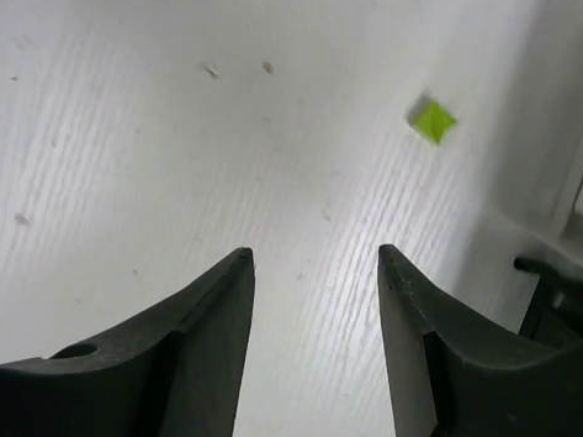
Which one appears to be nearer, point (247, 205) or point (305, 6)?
point (305, 6)

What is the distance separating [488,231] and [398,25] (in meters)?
0.116

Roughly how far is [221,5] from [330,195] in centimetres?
10.4

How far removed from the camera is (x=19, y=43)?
0.757 ft

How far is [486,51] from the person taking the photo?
22.7 cm

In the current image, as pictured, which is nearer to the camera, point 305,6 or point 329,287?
point 305,6

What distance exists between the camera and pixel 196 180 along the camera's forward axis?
246 mm

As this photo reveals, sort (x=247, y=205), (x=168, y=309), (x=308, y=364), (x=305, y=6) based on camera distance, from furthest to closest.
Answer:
1. (x=308, y=364)
2. (x=247, y=205)
3. (x=305, y=6)
4. (x=168, y=309)

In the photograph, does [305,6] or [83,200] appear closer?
[305,6]

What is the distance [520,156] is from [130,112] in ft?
0.644

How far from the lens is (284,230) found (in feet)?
0.828

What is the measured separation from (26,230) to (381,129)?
185 mm

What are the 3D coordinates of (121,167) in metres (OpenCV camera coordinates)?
(-0.083, -0.025, 0.245)

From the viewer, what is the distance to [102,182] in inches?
9.73

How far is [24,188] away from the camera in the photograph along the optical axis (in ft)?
0.816

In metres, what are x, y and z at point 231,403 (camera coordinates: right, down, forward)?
(-0.015, 0.045, 0.124)

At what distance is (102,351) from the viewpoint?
8.0cm

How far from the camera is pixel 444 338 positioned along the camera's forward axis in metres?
0.078

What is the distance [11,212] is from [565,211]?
0.911ft

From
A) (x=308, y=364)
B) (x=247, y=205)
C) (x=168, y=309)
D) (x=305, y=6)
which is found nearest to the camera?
(x=168, y=309)

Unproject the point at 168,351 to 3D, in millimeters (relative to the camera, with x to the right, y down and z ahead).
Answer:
(-19, 21, 80)

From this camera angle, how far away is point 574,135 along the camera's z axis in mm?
237

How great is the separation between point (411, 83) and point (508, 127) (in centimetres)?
5.6
